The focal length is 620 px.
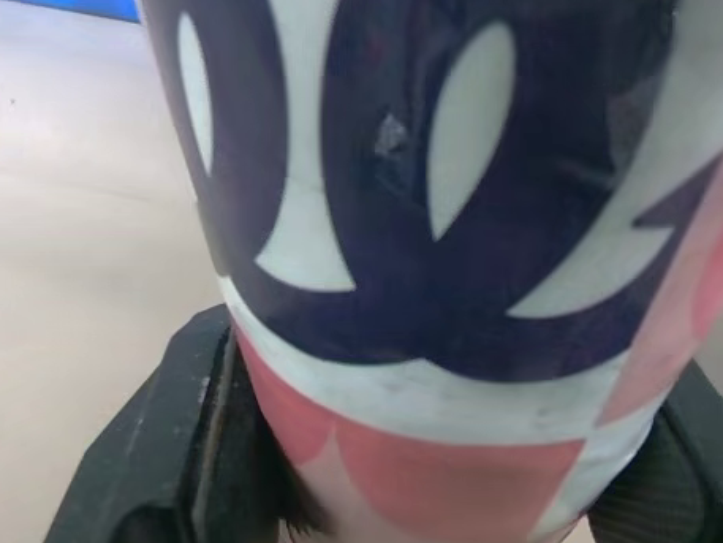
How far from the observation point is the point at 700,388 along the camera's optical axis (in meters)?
0.067

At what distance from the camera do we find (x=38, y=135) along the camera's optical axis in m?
0.219

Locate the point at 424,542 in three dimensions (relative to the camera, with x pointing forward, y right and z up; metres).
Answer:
(0.061, 0.006, -0.026)

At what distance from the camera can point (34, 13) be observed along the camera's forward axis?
28.4 centimetres

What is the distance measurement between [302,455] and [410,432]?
0.014m

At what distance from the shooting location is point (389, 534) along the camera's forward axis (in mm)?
61

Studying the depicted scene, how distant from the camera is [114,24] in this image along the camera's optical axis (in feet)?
0.907

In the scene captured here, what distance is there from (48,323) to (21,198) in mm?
58

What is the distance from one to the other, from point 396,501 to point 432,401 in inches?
0.53

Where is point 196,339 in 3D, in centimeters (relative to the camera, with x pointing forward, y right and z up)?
(6.9, -1.8, -0.8)

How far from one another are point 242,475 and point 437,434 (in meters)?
0.022

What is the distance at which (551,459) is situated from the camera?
0.178 feet

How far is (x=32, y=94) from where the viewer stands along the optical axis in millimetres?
237

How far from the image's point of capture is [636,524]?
0.065m

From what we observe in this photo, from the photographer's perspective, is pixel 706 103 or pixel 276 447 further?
pixel 276 447

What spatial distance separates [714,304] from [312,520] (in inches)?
1.76

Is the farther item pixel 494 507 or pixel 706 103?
pixel 494 507

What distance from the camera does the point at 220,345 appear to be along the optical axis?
0.068 meters

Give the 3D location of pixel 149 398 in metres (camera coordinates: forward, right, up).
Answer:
(0.062, -0.021, -0.013)
